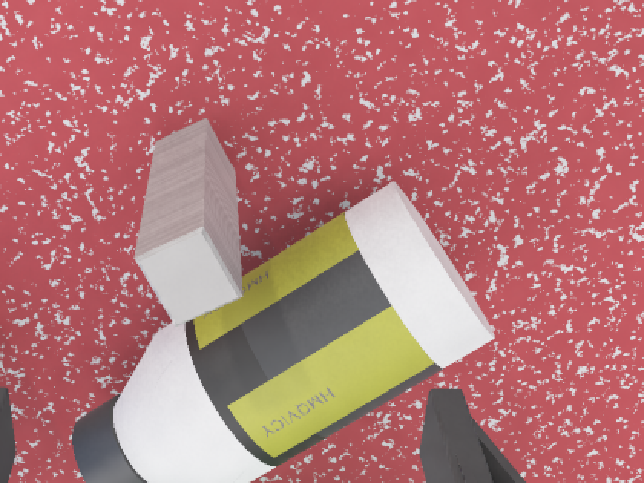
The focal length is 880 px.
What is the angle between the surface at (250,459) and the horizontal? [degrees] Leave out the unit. 18
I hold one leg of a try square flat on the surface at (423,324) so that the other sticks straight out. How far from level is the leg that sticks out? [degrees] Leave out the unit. 87
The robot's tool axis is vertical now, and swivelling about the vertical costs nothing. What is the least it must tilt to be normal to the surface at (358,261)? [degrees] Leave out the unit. 56
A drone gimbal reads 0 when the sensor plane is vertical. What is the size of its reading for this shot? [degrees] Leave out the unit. 63
